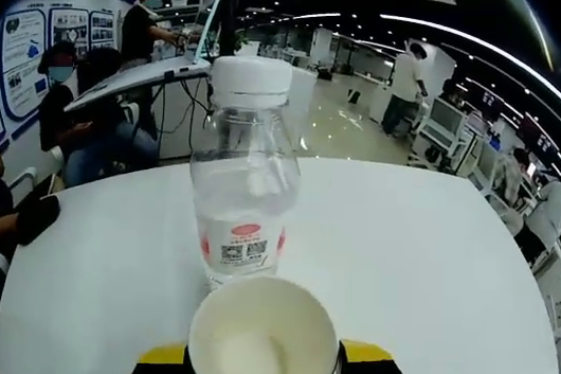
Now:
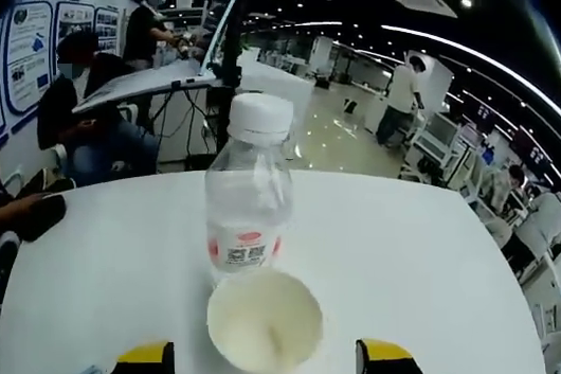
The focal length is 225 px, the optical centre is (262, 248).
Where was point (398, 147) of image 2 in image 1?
[405, 137]
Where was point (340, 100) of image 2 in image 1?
[343, 90]
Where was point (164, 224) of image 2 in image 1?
[160, 220]
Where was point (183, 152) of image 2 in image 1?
[185, 147]
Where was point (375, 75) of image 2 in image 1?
[377, 65]
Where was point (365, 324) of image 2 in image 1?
[383, 325]
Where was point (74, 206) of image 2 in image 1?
[68, 206]
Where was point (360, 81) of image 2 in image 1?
[362, 71]
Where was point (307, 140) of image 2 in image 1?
[312, 132]
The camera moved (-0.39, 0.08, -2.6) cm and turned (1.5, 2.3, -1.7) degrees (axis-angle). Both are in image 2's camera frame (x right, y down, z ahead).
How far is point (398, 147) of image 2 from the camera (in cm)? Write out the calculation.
Same point in image 1: (405, 137)
Lens distortion: too large to triangulate
Estimated depth ≈ 295.8 cm
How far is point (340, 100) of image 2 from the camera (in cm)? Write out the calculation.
Same point in image 1: (343, 90)
Lens distortion: too large to triangulate
Estimated depth ≈ 422.9 cm
